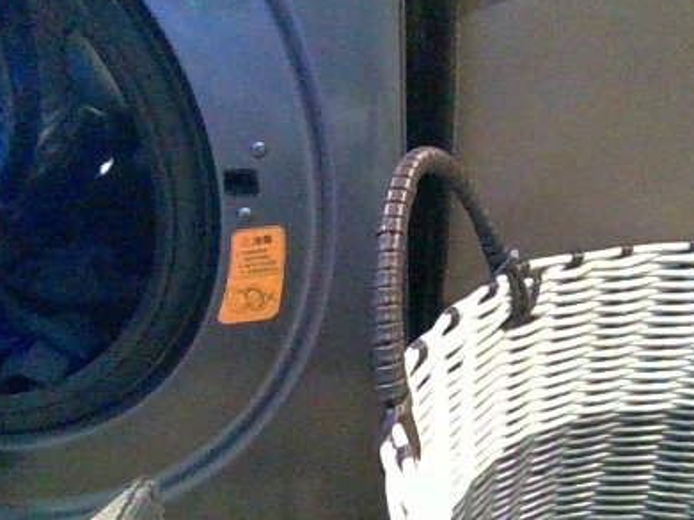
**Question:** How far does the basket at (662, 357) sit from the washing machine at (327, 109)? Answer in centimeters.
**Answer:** ~25.6 centimetres

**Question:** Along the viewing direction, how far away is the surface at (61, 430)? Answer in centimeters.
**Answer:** ~49.2 centimetres

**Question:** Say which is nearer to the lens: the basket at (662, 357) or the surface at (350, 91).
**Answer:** The surface at (350, 91)

